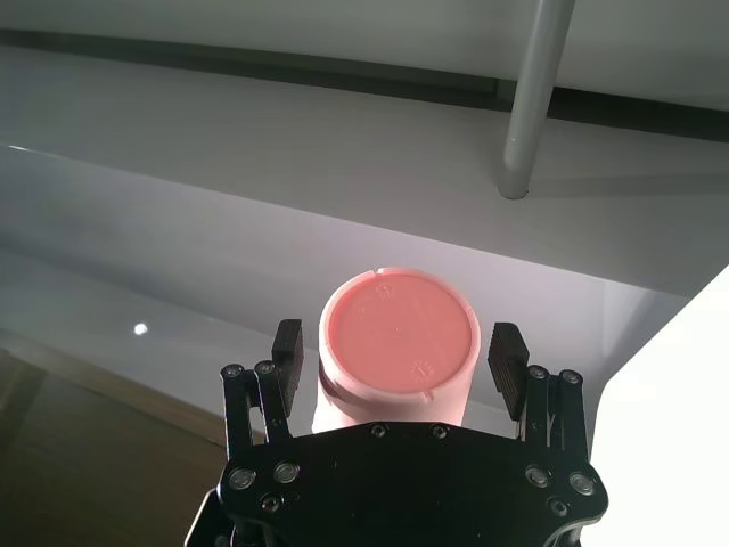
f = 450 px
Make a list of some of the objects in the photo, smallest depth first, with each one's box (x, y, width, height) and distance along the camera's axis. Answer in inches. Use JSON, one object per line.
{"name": "pink cup", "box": [312, 268, 169, 165], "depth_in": 5.9}
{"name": "gray metal rod", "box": [498, 0, 77, 199], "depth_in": 23.3}

